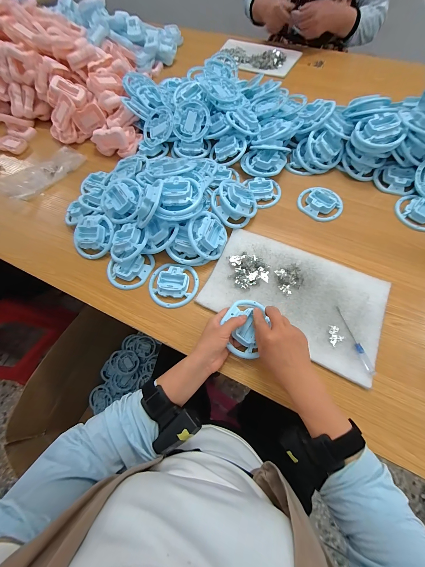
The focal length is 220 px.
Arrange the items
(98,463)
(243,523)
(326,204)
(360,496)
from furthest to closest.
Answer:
1. (326,204)
2. (98,463)
3. (360,496)
4. (243,523)

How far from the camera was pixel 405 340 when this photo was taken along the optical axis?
0.40 m

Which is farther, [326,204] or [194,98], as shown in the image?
[194,98]

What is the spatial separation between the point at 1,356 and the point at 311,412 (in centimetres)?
144.3

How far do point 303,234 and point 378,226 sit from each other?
0.558 feet

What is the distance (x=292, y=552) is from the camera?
184 mm

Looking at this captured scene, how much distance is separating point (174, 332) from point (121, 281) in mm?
165

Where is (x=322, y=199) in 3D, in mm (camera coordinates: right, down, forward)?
(258, -196, 518)

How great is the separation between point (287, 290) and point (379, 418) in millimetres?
250

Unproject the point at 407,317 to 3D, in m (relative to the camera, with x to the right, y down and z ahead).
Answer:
(0.371, 0.065, 0.420)

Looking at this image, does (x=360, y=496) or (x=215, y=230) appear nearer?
(x=360, y=496)

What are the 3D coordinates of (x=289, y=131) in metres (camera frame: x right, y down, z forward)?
(0.188, -0.372, 0.542)

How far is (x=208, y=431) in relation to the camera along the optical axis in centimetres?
40.2

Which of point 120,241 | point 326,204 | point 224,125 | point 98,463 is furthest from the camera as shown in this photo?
point 224,125

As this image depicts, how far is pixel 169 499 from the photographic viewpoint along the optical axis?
0.697ft

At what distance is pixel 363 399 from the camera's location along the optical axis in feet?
1.19

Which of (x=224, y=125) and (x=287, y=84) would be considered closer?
(x=224, y=125)

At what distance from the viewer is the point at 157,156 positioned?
625 millimetres

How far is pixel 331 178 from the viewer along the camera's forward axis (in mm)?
564

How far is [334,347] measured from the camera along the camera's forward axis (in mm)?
393

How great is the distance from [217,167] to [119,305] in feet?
1.38

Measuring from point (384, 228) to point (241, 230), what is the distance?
1.060ft

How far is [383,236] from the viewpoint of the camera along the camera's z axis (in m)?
0.49
